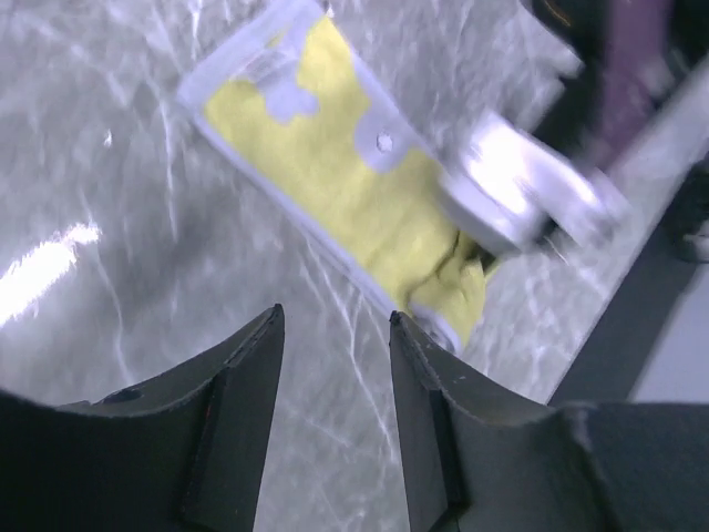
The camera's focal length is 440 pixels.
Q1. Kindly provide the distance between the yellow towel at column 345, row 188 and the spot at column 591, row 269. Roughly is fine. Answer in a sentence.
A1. The distance of the yellow towel at column 345, row 188 from the spot at column 591, row 269 is about 315 millimeters.

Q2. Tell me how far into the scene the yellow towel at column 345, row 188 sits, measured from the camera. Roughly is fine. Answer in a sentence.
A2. The camera's distance to the yellow towel at column 345, row 188 comes out to 322 millimeters.

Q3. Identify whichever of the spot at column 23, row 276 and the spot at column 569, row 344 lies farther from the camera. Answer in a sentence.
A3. For the spot at column 23, row 276 versus the spot at column 569, row 344, the deeper object is the spot at column 569, row 344.

